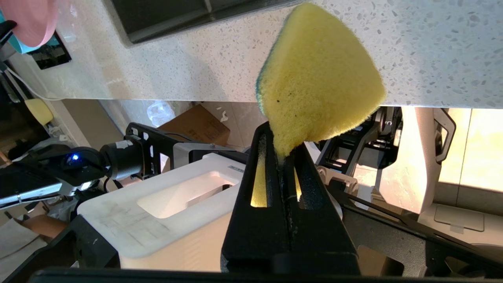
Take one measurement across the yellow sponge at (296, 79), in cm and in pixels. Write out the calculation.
True span ≈ 5.2 cm
Edges: (257, 96), (365, 50)
Span in pixels = sqrt((365 - 257)^2 + (96 - 50)^2) = 117 px
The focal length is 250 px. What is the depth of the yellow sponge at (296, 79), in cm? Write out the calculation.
Depth = focal length * true span / span in pixels = 250 * 5.2 / 117 = 11.1 cm
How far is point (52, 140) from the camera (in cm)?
123.7
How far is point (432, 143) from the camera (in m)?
0.820
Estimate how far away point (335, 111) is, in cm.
11.4
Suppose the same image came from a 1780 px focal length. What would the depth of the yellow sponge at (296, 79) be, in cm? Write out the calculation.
Depth = focal length * true span / span in pixels = 1780 * 5.2 / 117 = 79.1 cm
